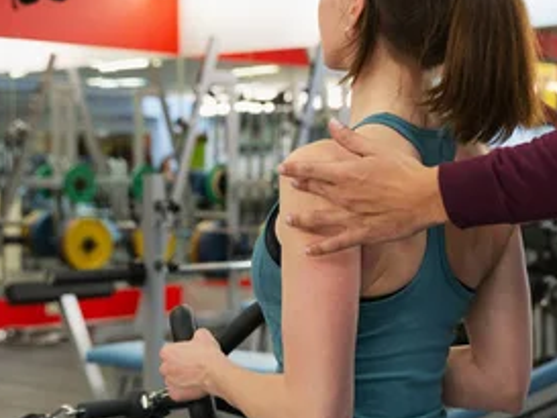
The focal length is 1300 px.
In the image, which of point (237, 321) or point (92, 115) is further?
point (92, 115)

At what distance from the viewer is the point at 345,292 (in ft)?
4.16

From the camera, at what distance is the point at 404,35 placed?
1.40 m

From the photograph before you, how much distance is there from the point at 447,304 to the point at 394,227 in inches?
13.7

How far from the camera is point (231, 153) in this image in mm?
8671

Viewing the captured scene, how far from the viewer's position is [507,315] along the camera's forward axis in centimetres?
153

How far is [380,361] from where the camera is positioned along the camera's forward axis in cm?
136

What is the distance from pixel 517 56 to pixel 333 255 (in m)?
0.31

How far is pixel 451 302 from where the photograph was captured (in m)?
1.40

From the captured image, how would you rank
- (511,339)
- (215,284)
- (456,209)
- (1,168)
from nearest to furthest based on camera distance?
(456,209) → (511,339) → (1,168) → (215,284)

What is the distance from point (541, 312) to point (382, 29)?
498 cm

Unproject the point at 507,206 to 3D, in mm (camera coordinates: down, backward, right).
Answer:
(-2, -1018, 181)

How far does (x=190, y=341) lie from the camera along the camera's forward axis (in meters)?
1.49

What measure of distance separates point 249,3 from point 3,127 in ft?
7.47

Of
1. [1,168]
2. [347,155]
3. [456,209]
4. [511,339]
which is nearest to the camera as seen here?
[456,209]

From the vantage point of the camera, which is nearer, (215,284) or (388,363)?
(388,363)

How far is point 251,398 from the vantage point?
4.45 ft

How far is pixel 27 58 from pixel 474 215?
9342 millimetres

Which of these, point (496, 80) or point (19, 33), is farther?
point (19, 33)

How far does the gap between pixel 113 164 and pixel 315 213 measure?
8.87m

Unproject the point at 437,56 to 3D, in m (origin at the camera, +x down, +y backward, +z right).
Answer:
(-0.17, -1.41, 0.17)

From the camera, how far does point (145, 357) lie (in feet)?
13.1

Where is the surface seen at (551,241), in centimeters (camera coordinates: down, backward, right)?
(13, -497, 106)
